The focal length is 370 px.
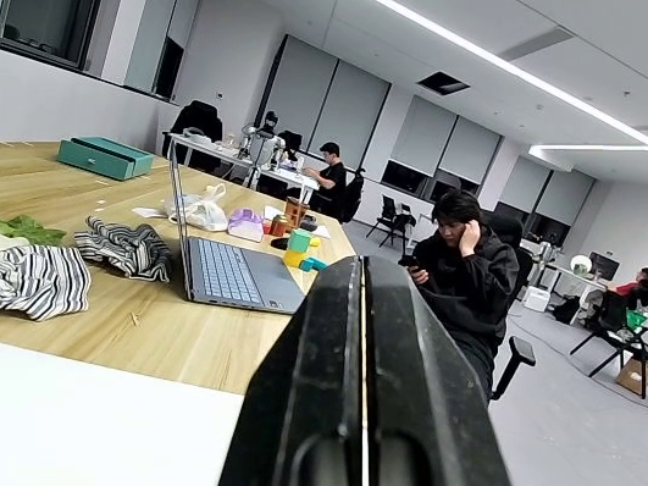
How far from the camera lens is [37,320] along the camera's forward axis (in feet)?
1.59

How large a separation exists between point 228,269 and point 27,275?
0.36 meters

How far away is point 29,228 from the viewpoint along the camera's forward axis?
686mm

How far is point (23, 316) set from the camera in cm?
48.6

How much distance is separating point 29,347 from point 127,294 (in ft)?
0.58

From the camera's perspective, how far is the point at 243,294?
0.73 meters

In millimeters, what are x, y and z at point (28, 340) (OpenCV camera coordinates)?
(-335, 111, 452)

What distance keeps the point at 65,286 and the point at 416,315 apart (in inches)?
24.34

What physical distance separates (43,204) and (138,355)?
53.1 centimetres

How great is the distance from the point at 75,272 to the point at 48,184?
1.664ft

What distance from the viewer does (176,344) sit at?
1.749 feet

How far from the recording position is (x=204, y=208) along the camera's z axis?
1.08m

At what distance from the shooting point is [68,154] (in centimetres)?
121.2

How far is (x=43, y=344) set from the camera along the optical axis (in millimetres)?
452

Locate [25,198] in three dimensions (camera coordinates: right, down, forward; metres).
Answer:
(-0.614, -0.091, 0.827)

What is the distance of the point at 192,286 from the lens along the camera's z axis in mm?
689

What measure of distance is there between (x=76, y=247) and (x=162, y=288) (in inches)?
6.59

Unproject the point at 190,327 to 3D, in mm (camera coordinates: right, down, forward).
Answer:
(-202, 130, 586)
